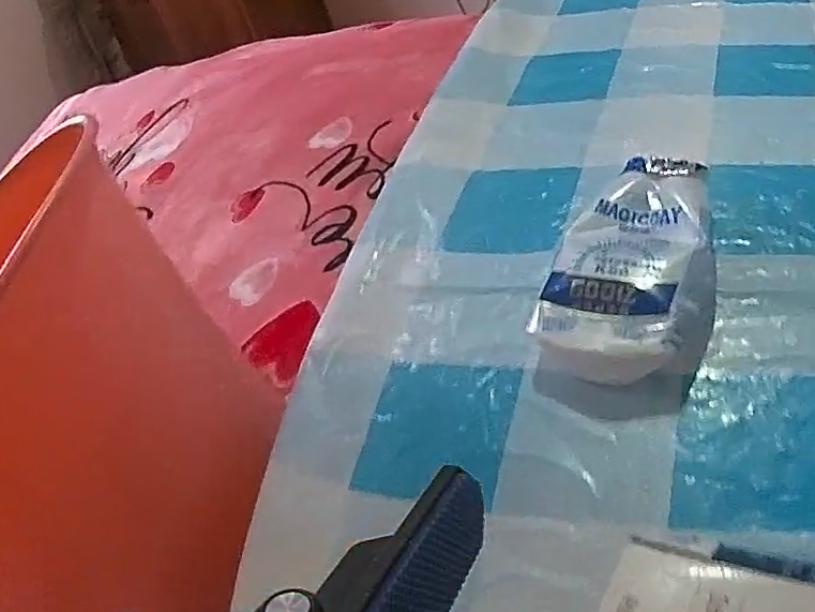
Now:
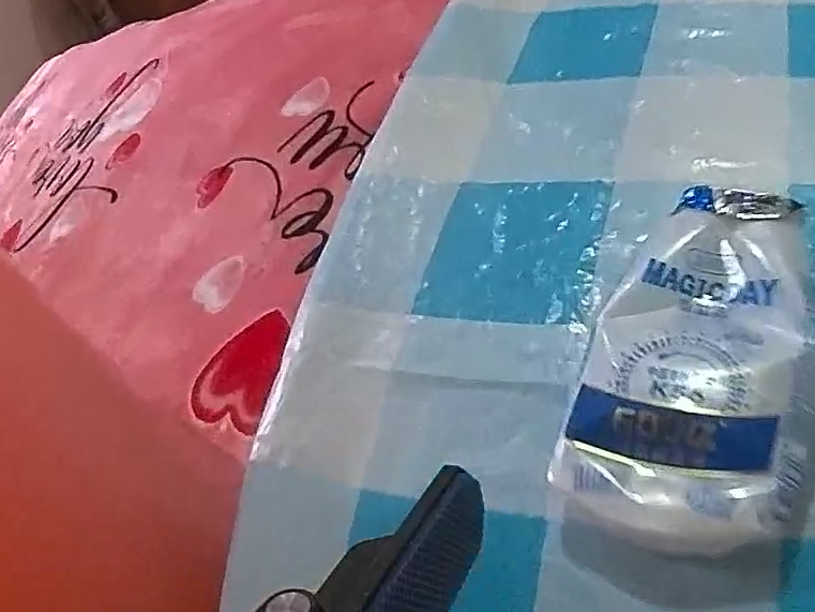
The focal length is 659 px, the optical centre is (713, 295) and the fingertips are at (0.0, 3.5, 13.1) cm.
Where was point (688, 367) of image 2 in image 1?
[621, 257]
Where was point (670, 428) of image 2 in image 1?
[607, 291]
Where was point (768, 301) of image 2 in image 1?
[675, 221]
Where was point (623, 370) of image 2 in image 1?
[579, 260]
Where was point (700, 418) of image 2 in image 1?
[626, 285]
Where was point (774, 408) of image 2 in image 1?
[674, 279]
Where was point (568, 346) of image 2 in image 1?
[544, 262]
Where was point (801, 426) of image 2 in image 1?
[693, 290]
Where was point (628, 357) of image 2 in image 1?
[582, 253]
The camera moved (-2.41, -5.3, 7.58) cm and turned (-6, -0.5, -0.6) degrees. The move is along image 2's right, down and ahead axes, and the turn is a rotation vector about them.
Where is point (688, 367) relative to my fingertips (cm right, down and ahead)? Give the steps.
Match in image 1: (621, 257)
Lens distortion: small
Corrected for the turn = (621, 257) rotated by (6, 0.5, 0.6) degrees = (627, 186)
Shift in y = 186 − 367 = -181 px
Pixels from centre = 186 − 295 = -109 px
Depth = (focal length × move down − pixels from centre × move ahead) / shift = (659 × (-5.3) − (-109) × 7.58) / (-181) = (-3492.7 − (-826.22)) / (-181) = -2666.48 / (-181) = 14.7 cm
Right of the camera = (x − centre x) × depth / focal length = (688 − 713) × 14.7 / 659 = -0.6 cm
Down from the camera = (y − centre y) × depth / focal length = (367 − 295) × 14.7 / 659 = 1.6 cm
Offset = (right, down, depth) − fingertips = (-0.6, 1.6, 14.7) − (0.0, 3.5, 13.1) = (-0.6, -1.9, 1.6) cm
If I closed now, would that point be between the fingertips? no
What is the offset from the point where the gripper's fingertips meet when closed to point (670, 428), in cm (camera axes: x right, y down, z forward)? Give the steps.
Match in image 1: (607, 291)
Lens distortion: small
Corrected for the turn = (607, 291) rotated by (6, 0.5, 0.6) degrees = (613, 221)
Shift in y = 221 − 428 = -207 px
Pixels from centre = 221 − 295 = -74 px
Depth = (focal length × move down − pixels from centre × move ahead) / shift = (659 × (-5.3) − (-74) × 7.58) / (-207) = (-3492.7 − (-560.92)) / (-207) = -2931.78 / (-207) = 14.2 cm
Right of the camera = (x − centre x) × depth / focal length = (670 − 713) × 14.2 / 659 = -0.9 cm
Down from the camera = (y − centre y) × depth / focal length = (428 − 295) × 14.2 / 659 = 2.9 cm
Offset = (right, down, depth) − fingertips = (-0.9, 2.9, 14.2) − (0.0, 3.5, 13.1) = (-0.9, -0.6, 1.1) cm
If I closed now, would that point be between the fingertips? maybe
